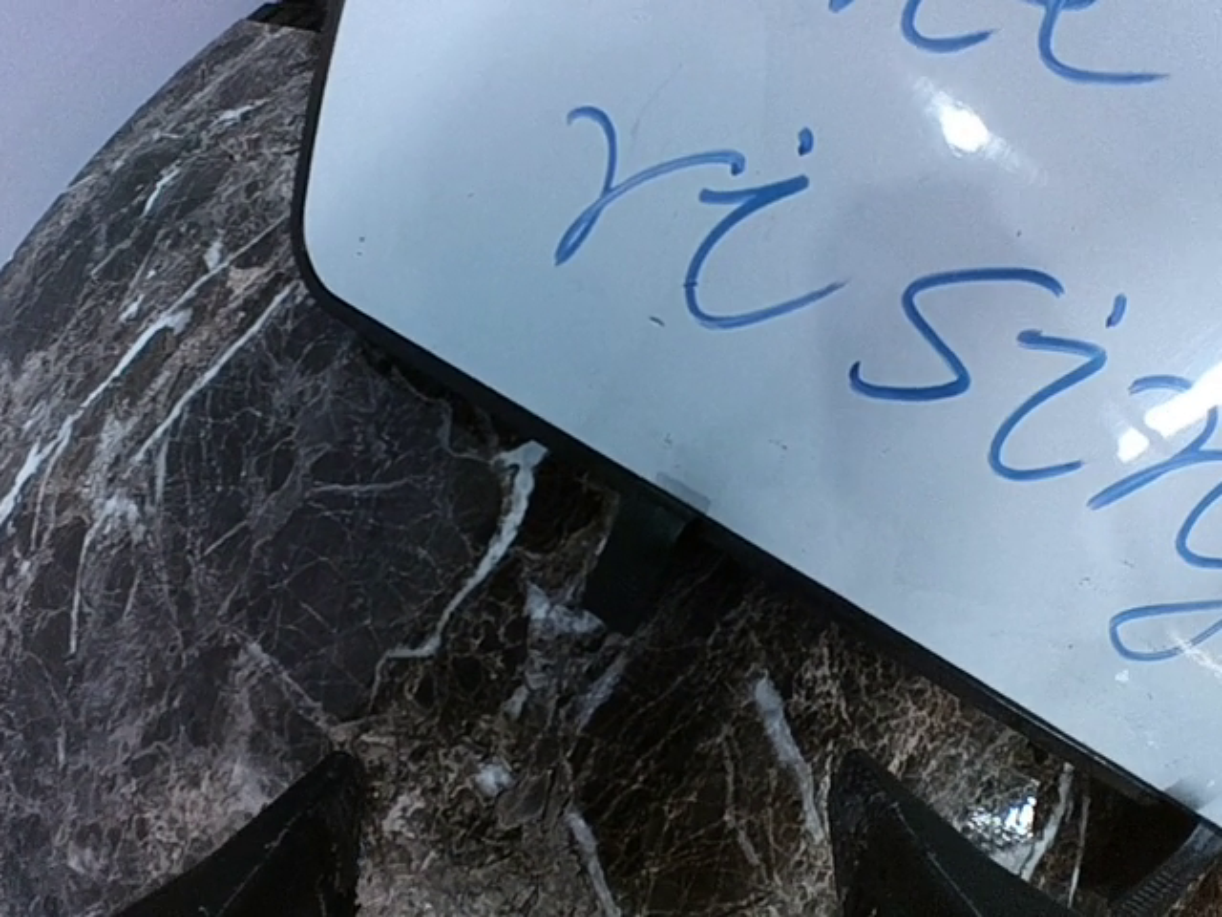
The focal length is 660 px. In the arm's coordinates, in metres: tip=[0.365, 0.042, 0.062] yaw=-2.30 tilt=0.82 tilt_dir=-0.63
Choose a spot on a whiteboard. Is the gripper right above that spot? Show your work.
Whiteboard: pixel (860, 268)
Spot straight below the gripper: (619, 764)
Error right in the image ≈ 0.047 m
Error up in the image ≈ 0.081 m
Image right, in the arm's axes = (cos(yaw), sin(yaw)) = (cos(-2.30), sin(-2.30)) = (-0.666, -0.746)
Image up, in the arm's axes = (-sin(yaw), cos(yaw)) = (0.746, -0.666)
Move = error right · image right + error up · image up = 0.047 · (-0.666, -0.746) + 0.081 · (0.746, -0.666) = (0.029, -0.089) m
New position = tip + move = (0.365, 0.042) + (0.029, -0.089) = (0.394, -0.047) m
Length of the move = √(0.029² + (-0.089)²) = 0.094 m
Lined up (within 0.02 m)? 0.094 ≥ 0.02, so no
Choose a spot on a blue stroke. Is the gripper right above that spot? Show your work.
Blue stroke: pixel (982, 276)
Spot straight below the gripper: (619, 764)
Error right in the image ≈ 0.066 m
Error up in the image ≈ 0.075 m
Image right, in the arm's axes = (cos(yaw), sin(yaw)) = (cos(-2.30), sin(-2.30)) = (-0.666, -0.746)
Image up, in the arm's axes = (-sin(yaw), cos(yaw)) = (0.746, -0.666)
Move = error right · image right + error up · image up = 0.066 · (-0.666, -0.746) + 0.075 · (0.746, -0.666) = (0.012, -0.099) m
New position = tip + move = (0.365, 0.042) + (0.012, -0.099) = (0.377, -0.057) m
Length of the move = √(0.012² + (-0.099)²) = 0.100 m
Lined up (within 0.02 m)? 0.100 ≥ 0.02, so no
